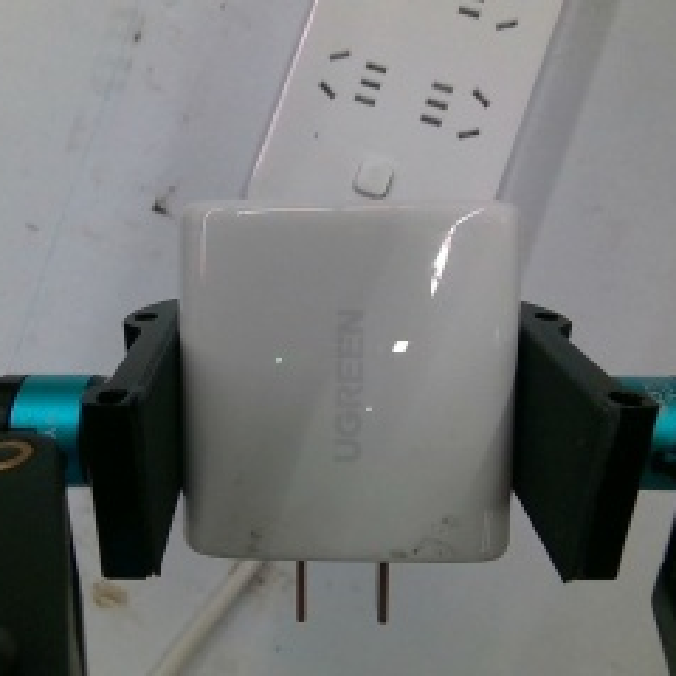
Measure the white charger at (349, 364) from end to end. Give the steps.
Actual span ≈ 5.4 cm
Edges: (349, 207), (349, 559)
Span in pixels = 559 − 207 = 352 px
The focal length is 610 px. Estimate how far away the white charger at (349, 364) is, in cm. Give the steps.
Distance from the camera = focal length × actual span / span in pixels = 610 × 5.4 / 352 = 9.4 cm
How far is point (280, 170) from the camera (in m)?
0.23
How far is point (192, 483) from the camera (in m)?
0.10
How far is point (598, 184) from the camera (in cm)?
24.1
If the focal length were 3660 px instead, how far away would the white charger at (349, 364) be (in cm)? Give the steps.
Distance from the camera = focal length × actual span / span in pixels = 3660 × 5.4 / 352 = 56.1 cm
